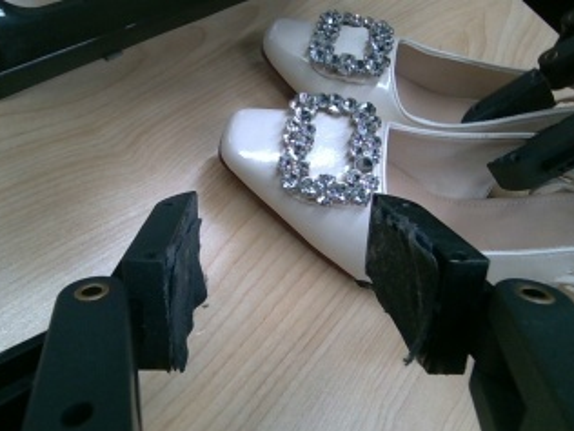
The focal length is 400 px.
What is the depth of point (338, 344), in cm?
17.6
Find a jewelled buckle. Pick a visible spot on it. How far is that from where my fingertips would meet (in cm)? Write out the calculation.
Where the fingertips would meet: at (280, 225), depth ≈ 11.2 cm
Jewelled buckle: at (336, 64), depth ≈ 19.6 cm
Ahead = object depth - fingertip depth = 19.6 - 11.2 = 8.4 cm
Right of the fingertips ≈ 3.6 cm
Down from the fingertips ≈ -7.8 cm
Distance = √(ahead² + right² + down²) = √(8.4² + 3.6² + (-7.8)²) = 12.0 cm
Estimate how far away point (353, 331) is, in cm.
18.1
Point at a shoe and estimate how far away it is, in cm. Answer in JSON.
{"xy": [422, 84], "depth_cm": 25.4}
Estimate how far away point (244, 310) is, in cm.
16.7
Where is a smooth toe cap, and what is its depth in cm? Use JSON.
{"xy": [331, 228], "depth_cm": 16.4}
